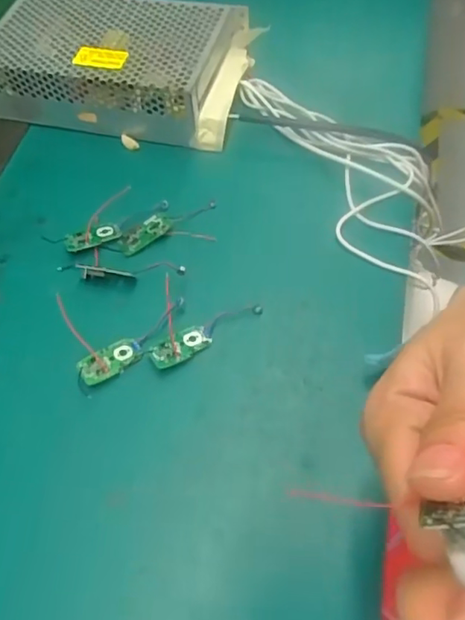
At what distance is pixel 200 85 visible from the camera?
1.324 feet

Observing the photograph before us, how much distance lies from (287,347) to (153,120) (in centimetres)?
20.4

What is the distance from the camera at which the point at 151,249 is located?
379 mm

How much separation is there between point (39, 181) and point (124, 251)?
0.101 meters

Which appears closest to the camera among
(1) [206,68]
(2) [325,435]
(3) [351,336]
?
(2) [325,435]

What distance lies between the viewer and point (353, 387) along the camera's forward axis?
0.322 meters

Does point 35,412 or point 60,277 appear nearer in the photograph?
point 35,412

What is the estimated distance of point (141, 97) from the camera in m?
0.401

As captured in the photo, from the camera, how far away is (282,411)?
31.6cm

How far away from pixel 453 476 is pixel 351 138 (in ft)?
1.025

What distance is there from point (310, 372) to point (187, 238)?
124mm

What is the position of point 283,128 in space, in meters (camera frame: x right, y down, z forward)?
(0.037, -0.134, 0.417)

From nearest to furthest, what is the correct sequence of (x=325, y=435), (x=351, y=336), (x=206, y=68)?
(x=325, y=435)
(x=351, y=336)
(x=206, y=68)

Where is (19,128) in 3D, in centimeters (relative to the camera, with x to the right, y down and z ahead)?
(-17.4, -14.8, 45.3)

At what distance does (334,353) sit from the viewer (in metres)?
0.336

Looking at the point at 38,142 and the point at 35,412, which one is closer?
the point at 35,412

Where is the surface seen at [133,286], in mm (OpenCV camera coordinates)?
(-64, -15, 362)

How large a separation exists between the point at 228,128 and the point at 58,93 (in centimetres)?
13.0

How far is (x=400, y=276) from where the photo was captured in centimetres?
35.9

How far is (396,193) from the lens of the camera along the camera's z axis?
1.284ft

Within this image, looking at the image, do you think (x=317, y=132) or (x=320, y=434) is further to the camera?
(x=317, y=132)

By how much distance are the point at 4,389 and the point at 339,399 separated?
0.194 m

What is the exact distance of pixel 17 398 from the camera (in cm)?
32.6
